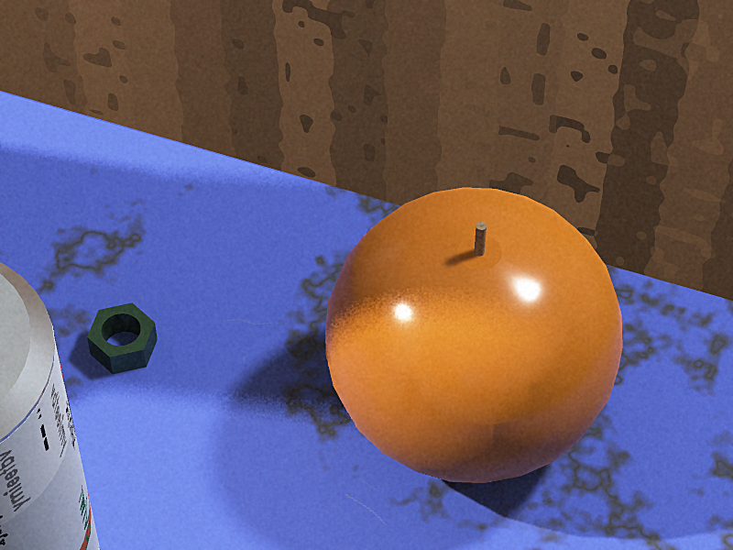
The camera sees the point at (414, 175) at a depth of one hundred nine centimetres.
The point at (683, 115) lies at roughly ninety-eight centimetres from the camera.
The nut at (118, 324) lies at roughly fifty-five centimetres from the camera.
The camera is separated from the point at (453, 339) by forty-eight centimetres.
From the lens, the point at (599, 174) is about one hundred four centimetres away.
